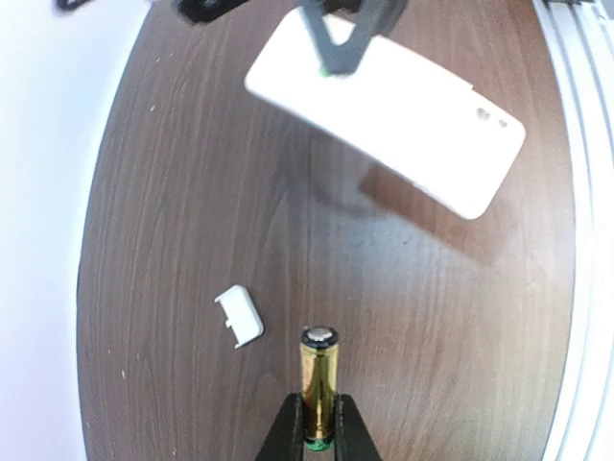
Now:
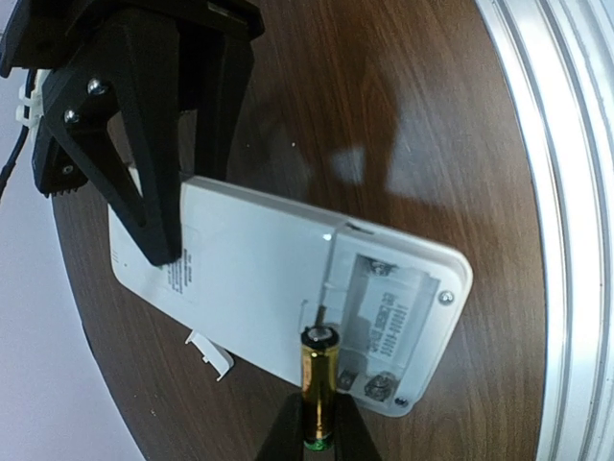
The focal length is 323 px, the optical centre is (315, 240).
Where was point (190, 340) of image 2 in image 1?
[219, 299]
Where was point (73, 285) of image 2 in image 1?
[89, 221]
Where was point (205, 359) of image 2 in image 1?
[228, 323]
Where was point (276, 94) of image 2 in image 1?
hidden
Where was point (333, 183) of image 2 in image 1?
hidden
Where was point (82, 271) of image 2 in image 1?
[109, 209]
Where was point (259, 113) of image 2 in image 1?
hidden
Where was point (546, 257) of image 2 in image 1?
[574, 284]
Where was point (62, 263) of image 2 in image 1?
[85, 198]
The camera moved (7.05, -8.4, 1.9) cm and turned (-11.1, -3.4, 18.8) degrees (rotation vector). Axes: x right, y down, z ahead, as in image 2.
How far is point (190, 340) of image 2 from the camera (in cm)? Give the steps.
Match in image 1: (219, 299)
Lens distortion: too large to triangulate
Depth by eye ≈ 33.0 cm
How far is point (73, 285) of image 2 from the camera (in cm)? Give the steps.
Match in image 1: (89, 221)
Lens distortion: too large to triangulate
Depth by eye ≈ 48.7 cm
